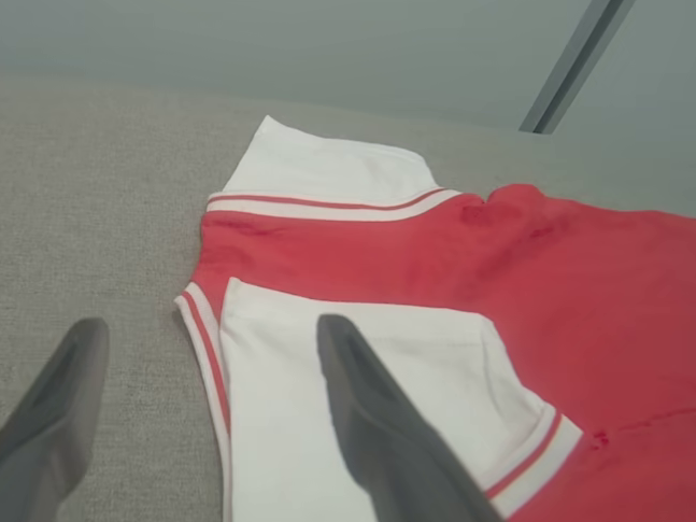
In terms of distance to the camera, between the point at (579, 47) and the point at (277, 438) the larger belongs to the point at (579, 47).
From the viewpoint of this photo, the point at (332, 36) is 74.7 cm away.
The point at (525, 160) lies at roughly 47.4 cm from the camera.
Comparing the point at (555, 353) with the point at (253, 384), the object at greater depth is the point at (555, 353).
Measured from the camera, the point at (671, 511) is 23.3 cm away.
A straight line from the point at (525, 160) to the point at (332, 36) would be 38.9 cm long.
